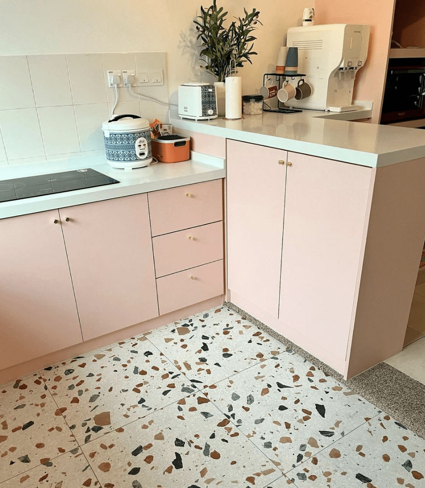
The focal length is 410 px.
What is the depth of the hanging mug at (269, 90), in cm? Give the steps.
Edge pixels: (266, 80), (275, 96)
True size: about 11.7 cm
Size in the image = sqrt((275 - 266)^2 + (96 - 80)^2) = 18 px
Depth = focal length * true size / size in the image = 410 * 11.7 / 18 = 266.5 cm
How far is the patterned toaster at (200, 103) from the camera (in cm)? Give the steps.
Edge pixels: (178, 101), (216, 101)
True size: about 21.1 cm
Size in the image = 216 - 178 = 38 px
Depth = focal length * true size / size in the image = 410 * 21.1 / 38 = 227.7 cm
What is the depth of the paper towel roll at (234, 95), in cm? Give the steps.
Edge pixels: (233, 76), (233, 119)
True size: about 23.1 cm
Size in the image = 119 - 76 = 43 px
Depth = focal length * true size / size in the image = 410 * 23.1 / 43 = 220.3 cm
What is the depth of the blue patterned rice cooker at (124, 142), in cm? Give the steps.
Edge pixels: (126, 114), (126, 169)
True size: about 27.1 cm
Size in the image = 169 - 114 = 55 px
Depth = focal length * true size / size in the image = 410 * 27.1 / 55 = 202.0 cm
